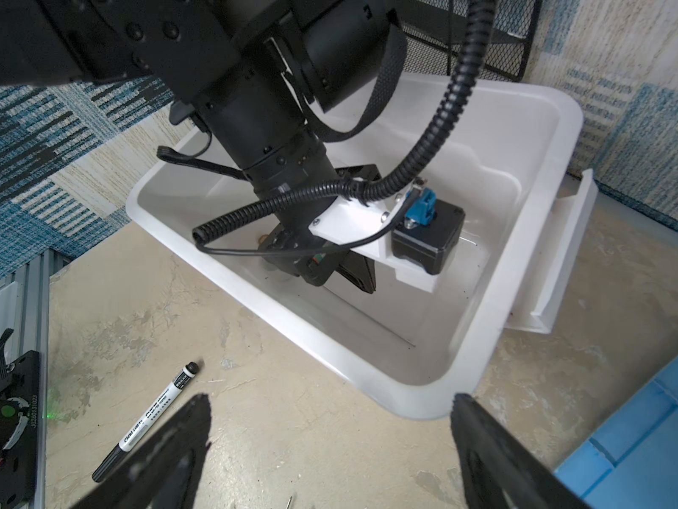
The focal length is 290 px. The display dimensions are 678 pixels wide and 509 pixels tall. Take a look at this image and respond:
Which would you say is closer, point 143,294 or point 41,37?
point 41,37

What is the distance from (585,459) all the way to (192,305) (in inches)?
17.71

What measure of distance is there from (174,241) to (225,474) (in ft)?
0.76

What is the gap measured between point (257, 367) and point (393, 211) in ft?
0.88

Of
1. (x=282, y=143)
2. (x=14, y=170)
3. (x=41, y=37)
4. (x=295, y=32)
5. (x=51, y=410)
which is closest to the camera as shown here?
(x=41, y=37)

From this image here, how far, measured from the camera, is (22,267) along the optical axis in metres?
0.55

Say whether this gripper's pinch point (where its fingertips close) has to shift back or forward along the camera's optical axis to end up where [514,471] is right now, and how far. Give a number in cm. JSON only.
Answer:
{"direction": "back", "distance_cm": 2.9}

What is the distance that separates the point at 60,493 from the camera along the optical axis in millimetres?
321

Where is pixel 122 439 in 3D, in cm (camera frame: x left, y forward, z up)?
(24.6, 32.0, -19.7)

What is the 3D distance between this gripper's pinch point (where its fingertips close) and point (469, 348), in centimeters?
8.0

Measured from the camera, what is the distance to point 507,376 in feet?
0.92

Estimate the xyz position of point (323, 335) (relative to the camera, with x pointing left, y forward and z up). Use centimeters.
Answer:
(0.9, 15.9, -4.2)

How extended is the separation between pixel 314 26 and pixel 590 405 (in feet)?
1.14

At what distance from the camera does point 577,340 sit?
281 mm

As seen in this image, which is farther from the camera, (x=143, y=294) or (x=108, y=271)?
(x=108, y=271)

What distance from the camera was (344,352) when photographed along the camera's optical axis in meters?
0.15

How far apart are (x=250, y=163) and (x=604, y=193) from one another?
1.415ft

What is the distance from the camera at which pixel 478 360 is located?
0.14m

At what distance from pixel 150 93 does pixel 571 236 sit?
24.65 inches

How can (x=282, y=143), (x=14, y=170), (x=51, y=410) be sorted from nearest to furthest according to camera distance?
(x=282, y=143) → (x=51, y=410) → (x=14, y=170)

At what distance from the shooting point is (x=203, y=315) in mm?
393

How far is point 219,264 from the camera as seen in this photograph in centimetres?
20.1

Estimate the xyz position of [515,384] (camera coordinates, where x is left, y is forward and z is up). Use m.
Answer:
(-0.165, 0.275, -0.114)

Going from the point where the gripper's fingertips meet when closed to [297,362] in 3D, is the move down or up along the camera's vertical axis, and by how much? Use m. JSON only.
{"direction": "down", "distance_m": 0.068}

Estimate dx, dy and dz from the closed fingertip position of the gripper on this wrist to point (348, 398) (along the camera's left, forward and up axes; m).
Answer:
(-0.013, 0.207, -0.091)

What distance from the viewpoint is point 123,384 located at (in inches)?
14.58

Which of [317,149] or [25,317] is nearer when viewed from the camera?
[317,149]
